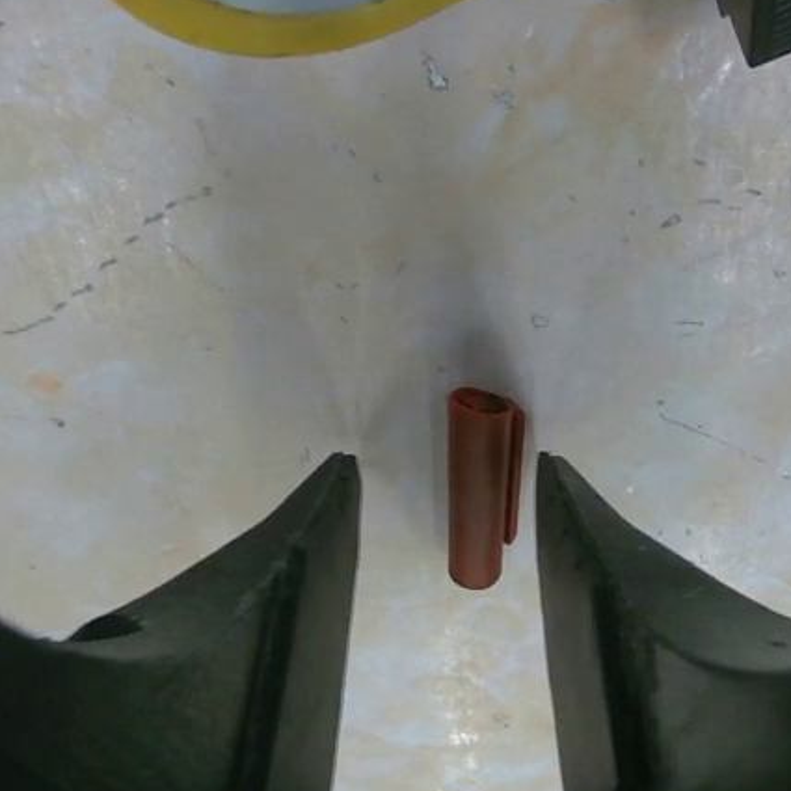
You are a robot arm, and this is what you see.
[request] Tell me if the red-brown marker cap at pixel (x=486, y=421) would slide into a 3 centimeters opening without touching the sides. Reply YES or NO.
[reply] YES
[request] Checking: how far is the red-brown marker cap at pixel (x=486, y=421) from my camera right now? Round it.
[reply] Approximately 15 centimeters.
